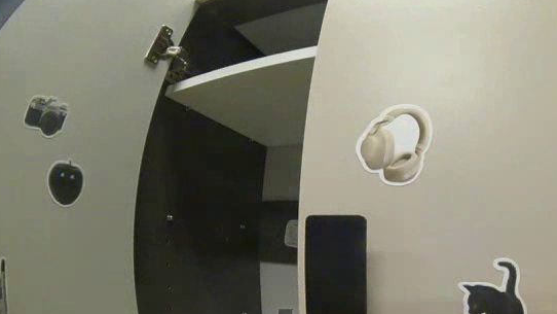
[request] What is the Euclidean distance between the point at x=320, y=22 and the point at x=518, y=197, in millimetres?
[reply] Approximately 429 millimetres.
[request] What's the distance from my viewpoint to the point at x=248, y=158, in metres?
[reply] Somewhere near 0.58 metres.
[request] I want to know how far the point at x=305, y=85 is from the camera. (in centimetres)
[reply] I'd say 37 centimetres.
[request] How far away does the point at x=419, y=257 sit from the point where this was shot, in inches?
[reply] Estimated at 7 inches.
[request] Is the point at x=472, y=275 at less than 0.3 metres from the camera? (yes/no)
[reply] Yes
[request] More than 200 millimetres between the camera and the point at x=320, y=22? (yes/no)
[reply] Yes
